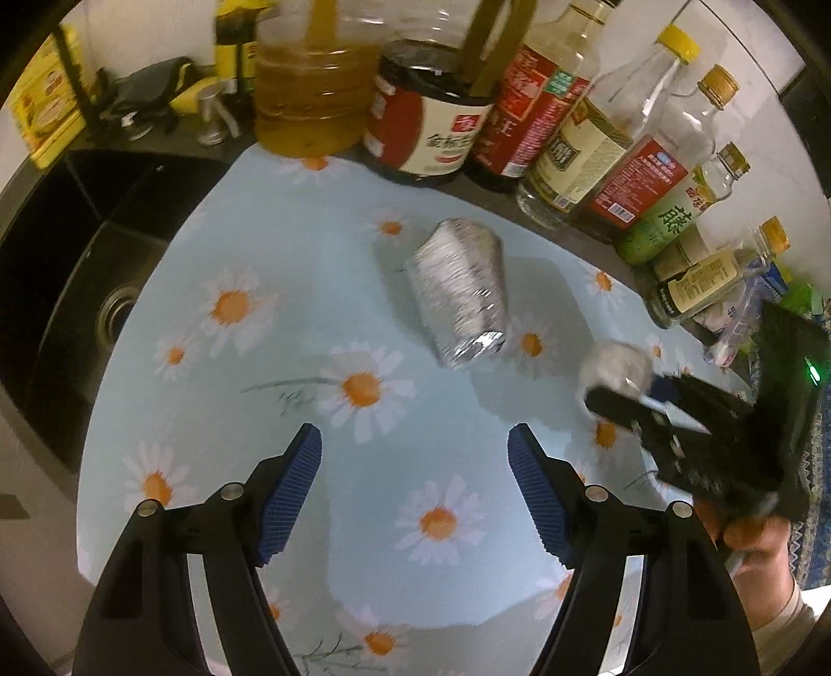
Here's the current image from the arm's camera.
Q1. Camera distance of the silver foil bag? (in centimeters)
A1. 17.9

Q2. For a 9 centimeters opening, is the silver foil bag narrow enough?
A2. yes

